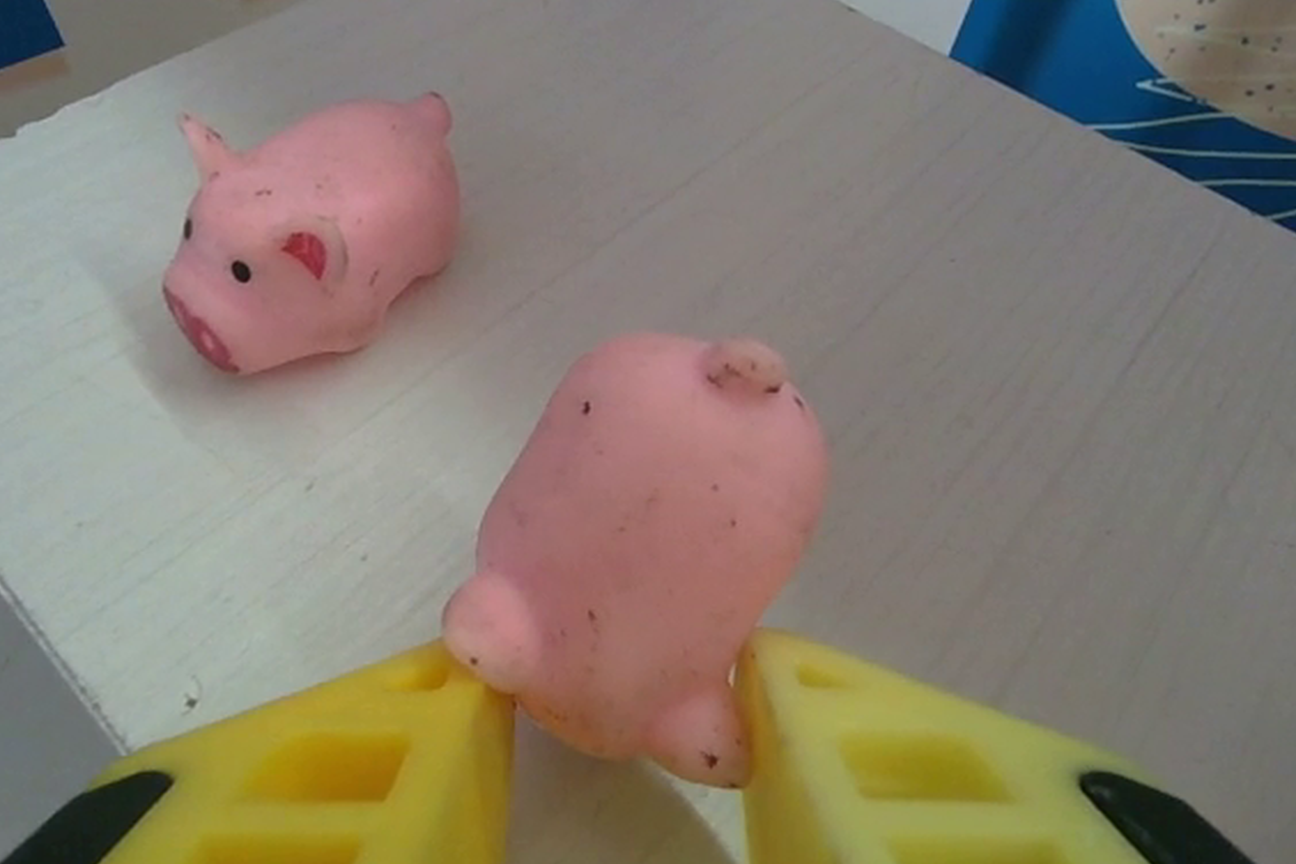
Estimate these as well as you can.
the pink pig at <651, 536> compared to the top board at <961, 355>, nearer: The pink pig
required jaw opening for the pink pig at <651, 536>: 1.1 inches
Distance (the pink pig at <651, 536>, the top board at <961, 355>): 3.5 inches
